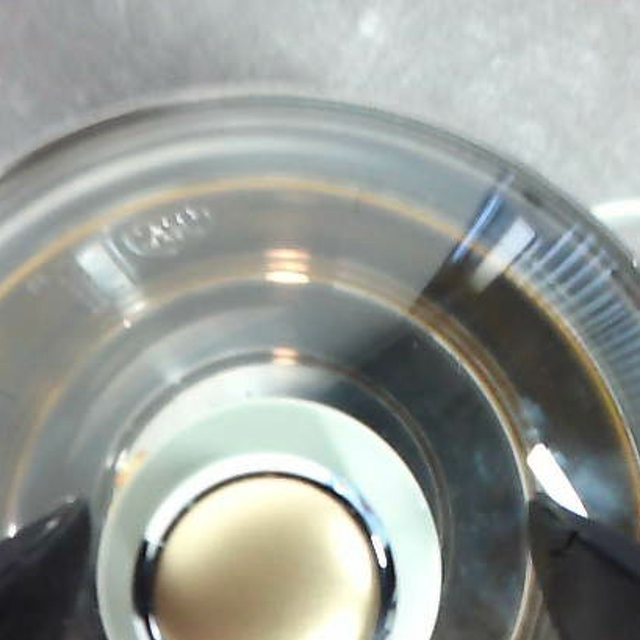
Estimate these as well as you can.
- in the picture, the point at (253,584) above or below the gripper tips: Below.
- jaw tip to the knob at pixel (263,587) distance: 15 mm.
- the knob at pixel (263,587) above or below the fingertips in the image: Below.
